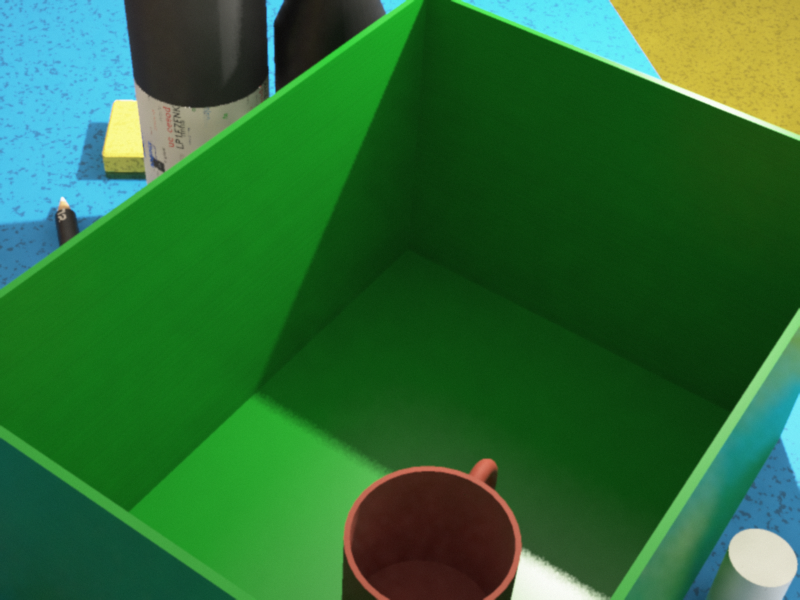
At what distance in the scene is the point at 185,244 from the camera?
0.632 meters

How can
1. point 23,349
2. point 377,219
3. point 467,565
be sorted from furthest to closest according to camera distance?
point 377,219, point 467,565, point 23,349

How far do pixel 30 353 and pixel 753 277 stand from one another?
0.419 m

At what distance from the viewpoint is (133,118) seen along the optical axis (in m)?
0.947

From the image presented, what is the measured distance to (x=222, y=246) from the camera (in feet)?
2.178

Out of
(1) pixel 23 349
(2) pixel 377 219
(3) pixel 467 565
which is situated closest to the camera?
(1) pixel 23 349

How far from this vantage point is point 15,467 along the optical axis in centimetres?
48.1

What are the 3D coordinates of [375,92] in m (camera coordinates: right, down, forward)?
(-0.015, -0.129, 0.734)

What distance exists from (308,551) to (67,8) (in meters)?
0.639

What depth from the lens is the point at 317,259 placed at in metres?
0.768

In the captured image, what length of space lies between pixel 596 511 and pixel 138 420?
28.1 cm

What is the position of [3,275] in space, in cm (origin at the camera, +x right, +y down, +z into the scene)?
(-28.4, -1.8, 84.8)

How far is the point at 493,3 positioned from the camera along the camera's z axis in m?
1.148

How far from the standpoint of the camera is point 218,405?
74.3 centimetres

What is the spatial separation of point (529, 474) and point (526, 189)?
0.611ft

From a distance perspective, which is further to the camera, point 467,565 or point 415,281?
point 415,281

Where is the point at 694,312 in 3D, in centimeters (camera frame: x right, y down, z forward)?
(18.8, 0.8, 75.6)

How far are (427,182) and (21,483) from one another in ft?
1.369

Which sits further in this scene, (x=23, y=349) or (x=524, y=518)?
(x=524, y=518)

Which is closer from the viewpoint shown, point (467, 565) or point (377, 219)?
point (467, 565)

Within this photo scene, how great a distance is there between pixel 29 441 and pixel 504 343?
348 mm

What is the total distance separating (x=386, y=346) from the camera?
814 millimetres

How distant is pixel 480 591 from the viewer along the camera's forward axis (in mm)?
677
